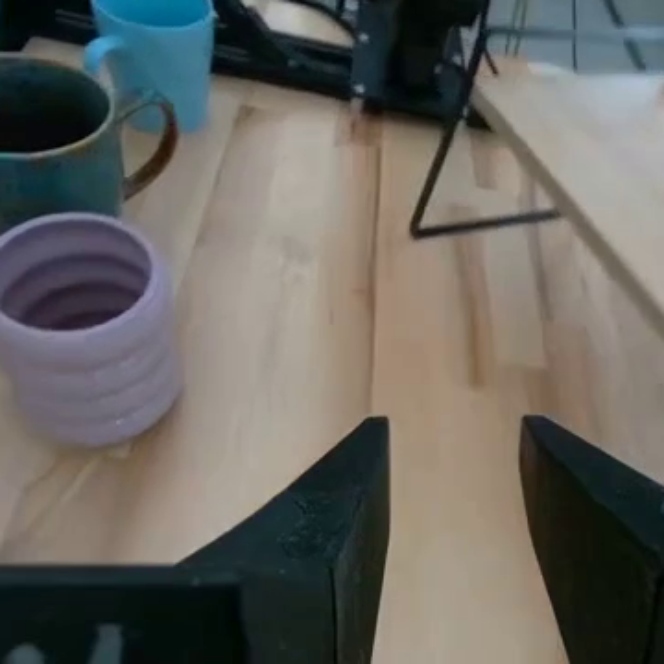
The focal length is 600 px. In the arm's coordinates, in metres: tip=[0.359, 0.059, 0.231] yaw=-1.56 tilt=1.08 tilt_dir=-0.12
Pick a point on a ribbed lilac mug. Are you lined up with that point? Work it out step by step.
Ribbed lilac mug: pixel (63, 296)
Where the gripper would land if lowered vertically: below the picture
Offset right in the picture ≈ -0.163 m
Offset up in the picture ≈ 0.173 m
Picture right, in the arm's axes = (cos(yaw), sin(yaw)) = (cos(-1.56), sin(-1.56)) = (0.011, -1.000)
Picture up, in the arm's axes = (-sin(yaw), cos(yaw)) = (1.000, 0.011)
Move = offset right × picture right + offset up × picture up = -0.163 × (0.011, -1.000) + 0.173 × (1.000, 0.011) = (0.171, 0.165) m
Target = tip + move = (0.359, 0.059) + (0.171, 0.165) = (0.530, 0.224) m
Length of the move = √(0.171² + 0.165²) = 0.238 m
Lined up (within 0.02 m)? 0.238 ≥ 0.02, so no
